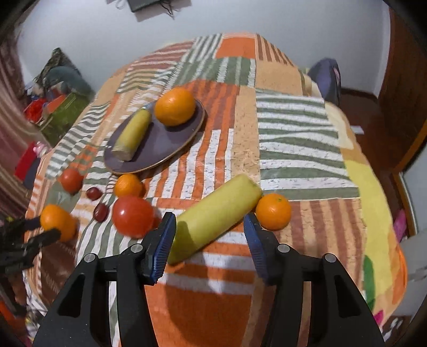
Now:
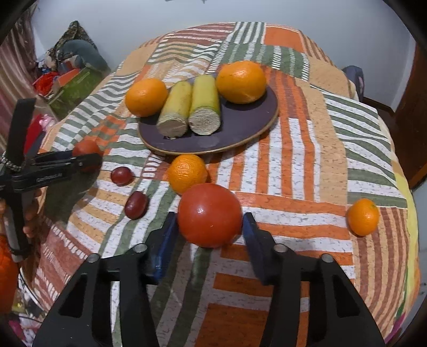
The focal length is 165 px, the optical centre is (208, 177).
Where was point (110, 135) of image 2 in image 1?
[88, 162]
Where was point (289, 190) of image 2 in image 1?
[199, 194]
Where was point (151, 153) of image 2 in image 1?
[112, 174]
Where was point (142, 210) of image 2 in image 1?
[104, 216]
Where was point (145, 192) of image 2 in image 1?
[106, 203]
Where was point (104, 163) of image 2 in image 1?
[84, 185]
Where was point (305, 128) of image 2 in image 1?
[224, 137]
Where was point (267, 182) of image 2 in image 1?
[181, 189]
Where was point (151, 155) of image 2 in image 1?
[111, 176]
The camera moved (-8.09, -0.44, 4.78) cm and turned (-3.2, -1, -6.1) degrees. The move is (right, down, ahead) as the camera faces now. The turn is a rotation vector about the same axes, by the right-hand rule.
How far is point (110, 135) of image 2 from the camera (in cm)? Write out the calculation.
In image 1: (88, 162)
Lens distortion: too large to triangulate
Depth by eye ≈ 23.3 cm
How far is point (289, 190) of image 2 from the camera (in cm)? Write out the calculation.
In image 1: (199, 194)
Lens distortion: too large to triangulate
Depth by eye ≈ 13.5 cm
